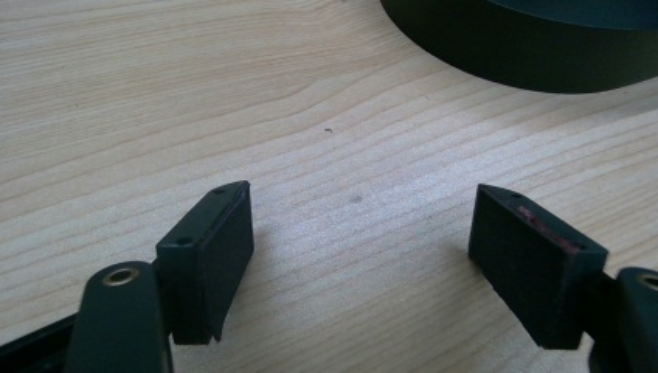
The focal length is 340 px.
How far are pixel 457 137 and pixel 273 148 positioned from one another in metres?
0.072

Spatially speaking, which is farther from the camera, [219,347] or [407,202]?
[407,202]

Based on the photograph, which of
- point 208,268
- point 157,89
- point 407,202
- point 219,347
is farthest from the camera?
point 157,89

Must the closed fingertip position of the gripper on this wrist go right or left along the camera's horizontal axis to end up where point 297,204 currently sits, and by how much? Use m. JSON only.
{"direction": "left", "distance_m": 0.021}

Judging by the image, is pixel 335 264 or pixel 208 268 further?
pixel 335 264

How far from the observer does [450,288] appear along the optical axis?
0.350ft

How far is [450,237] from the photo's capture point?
4.52 inches

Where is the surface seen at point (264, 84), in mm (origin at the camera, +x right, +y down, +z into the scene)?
(-28, -44, 146)

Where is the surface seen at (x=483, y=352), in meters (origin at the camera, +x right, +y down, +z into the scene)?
(0.045, 0.048, 0.098)

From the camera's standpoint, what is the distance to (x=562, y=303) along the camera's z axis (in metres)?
0.063

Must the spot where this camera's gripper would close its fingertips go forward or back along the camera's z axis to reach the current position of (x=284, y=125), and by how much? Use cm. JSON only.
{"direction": "forward", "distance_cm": 2.2}

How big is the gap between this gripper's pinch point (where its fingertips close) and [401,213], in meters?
0.017

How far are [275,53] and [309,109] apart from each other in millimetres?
37

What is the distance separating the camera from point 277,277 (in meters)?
0.107

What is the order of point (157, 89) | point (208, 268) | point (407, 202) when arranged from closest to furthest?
point (208, 268) → point (407, 202) → point (157, 89)

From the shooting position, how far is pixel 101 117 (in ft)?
0.445

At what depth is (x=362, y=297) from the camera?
105mm

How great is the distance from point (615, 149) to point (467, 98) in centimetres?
5.9

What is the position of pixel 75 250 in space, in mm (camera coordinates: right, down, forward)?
(-83, 21, 109)

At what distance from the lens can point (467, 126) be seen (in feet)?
0.448

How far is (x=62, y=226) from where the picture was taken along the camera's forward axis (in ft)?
0.371

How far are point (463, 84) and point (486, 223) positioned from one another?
0.086 m

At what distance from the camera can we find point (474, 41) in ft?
0.457

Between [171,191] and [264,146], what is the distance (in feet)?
0.122

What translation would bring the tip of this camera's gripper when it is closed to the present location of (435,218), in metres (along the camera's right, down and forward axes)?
(0.028, 0.004, 0.004)

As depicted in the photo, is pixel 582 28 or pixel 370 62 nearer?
pixel 582 28

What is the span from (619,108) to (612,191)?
0.045 meters
